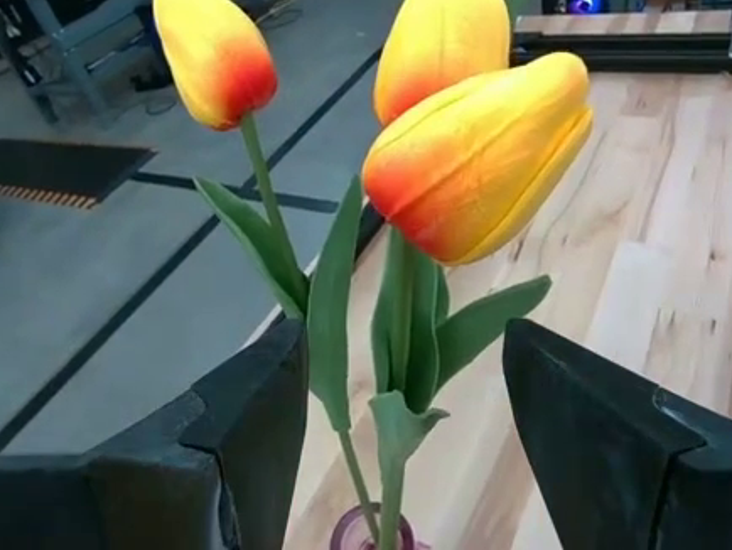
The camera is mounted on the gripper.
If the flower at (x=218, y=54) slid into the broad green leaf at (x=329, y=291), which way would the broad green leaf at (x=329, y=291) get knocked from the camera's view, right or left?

Right

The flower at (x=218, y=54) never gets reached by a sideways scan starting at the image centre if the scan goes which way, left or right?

Right

